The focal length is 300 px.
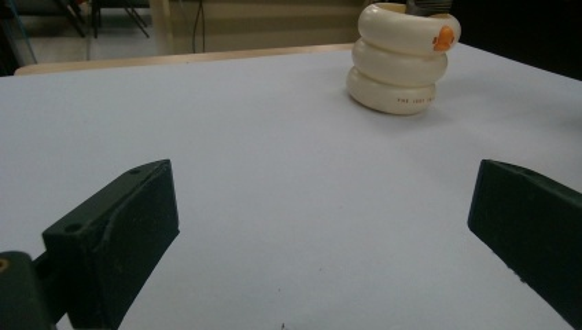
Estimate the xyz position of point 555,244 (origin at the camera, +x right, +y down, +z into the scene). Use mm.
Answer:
(61, 18, 68)

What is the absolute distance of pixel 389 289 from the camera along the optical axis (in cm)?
15.6

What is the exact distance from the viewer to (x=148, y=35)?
9.009 ft

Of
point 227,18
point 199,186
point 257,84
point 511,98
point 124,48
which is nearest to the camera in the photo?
point 199,186

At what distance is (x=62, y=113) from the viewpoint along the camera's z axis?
0.262 m

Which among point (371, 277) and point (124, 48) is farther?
point (124, 48)

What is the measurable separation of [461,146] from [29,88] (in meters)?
0.429

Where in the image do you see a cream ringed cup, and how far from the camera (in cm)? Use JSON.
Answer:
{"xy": [401, 58], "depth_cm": 29.1}

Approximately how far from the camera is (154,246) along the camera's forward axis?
0.079 meters

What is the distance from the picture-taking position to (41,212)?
171mm

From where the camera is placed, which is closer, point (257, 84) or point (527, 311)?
point (527, 311)

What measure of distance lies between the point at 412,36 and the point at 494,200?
0.782 feet

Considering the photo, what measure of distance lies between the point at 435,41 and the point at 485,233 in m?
0.242

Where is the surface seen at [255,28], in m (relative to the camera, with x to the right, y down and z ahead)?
(-0.173, -0.700, 1.524)

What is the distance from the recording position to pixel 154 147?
235 millimetres

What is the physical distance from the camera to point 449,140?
0.292 meters

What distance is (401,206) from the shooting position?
0.683 feet

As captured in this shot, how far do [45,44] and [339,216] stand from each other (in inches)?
120.85
